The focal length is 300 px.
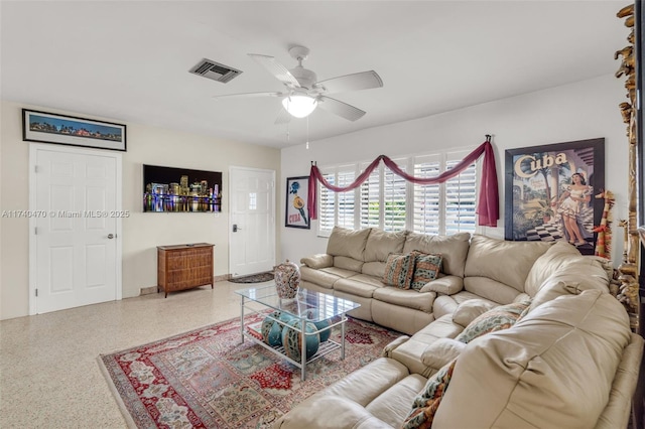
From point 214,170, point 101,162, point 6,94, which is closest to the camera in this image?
point 6,94

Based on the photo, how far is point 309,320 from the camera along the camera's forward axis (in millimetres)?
2475

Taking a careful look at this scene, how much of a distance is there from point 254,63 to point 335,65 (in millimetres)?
714

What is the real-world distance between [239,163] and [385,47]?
161 inches

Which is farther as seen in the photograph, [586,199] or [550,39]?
[586,199]

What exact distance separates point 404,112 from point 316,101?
6.35 ft

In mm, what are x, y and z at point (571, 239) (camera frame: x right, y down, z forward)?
(2549, 252, 3115)

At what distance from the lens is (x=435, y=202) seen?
4207 millimetres

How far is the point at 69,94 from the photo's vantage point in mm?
3473

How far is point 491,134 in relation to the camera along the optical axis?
145 inches

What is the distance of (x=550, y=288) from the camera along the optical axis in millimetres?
1606

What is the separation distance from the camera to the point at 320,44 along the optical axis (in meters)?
2.38

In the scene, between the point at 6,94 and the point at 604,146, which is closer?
the point at 604,146

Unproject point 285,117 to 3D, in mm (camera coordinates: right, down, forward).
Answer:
(-379, -1003, 3145)

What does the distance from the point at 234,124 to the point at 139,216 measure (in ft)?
6.80

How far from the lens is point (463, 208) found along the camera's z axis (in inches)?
156

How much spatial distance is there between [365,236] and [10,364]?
13.3 feet

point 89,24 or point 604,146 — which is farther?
point 604,146

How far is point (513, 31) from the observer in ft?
7.25

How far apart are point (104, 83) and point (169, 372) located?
291 cm

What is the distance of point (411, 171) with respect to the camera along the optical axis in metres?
4.43

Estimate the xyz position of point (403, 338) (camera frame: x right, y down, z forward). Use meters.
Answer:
(0.56, 0.86, 2.10)

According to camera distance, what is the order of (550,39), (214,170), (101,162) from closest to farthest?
(550,39) → (101,162) → (214,170)
